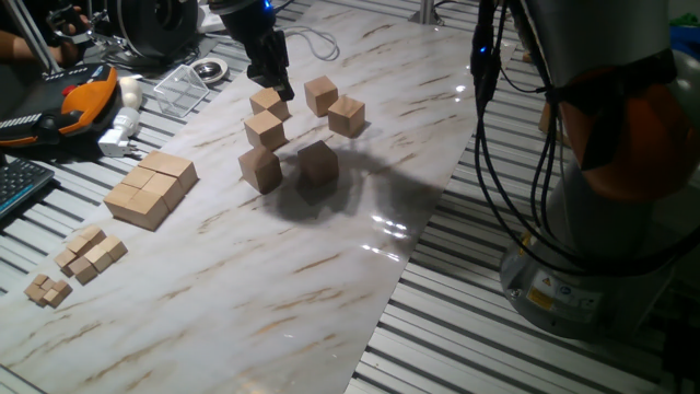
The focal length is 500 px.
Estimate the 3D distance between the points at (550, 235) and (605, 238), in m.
0.068
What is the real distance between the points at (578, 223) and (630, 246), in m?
0.069
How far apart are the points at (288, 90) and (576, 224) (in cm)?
48.3
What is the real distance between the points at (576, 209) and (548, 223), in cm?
4.3
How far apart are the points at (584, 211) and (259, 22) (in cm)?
52.3
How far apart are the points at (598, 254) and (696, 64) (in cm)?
25.2
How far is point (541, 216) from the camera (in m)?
0.711
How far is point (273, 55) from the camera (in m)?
0.781
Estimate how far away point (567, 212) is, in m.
0.679
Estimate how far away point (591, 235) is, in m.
0.660
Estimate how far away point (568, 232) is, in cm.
67.4
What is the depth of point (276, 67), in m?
0.789
